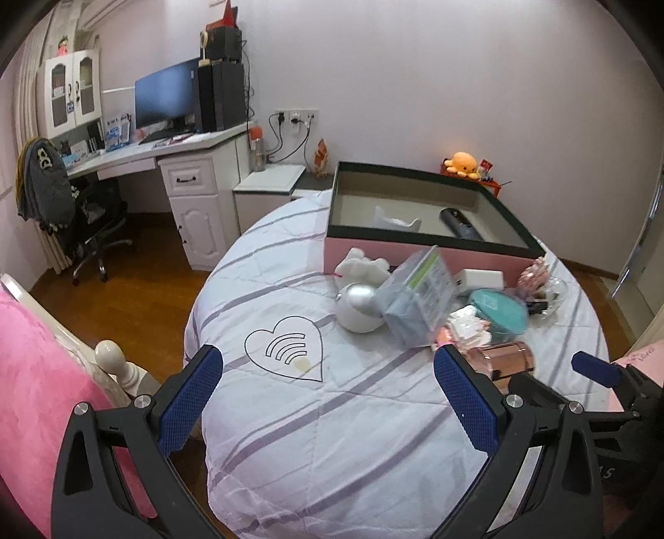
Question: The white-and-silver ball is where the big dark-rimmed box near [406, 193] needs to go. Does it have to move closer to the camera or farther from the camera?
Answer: closer

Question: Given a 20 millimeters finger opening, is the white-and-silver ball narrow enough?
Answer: no

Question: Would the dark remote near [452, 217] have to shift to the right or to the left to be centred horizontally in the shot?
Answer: left

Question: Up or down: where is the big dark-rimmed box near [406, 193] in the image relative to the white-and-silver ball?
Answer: up

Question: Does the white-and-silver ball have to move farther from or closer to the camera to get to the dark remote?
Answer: farther

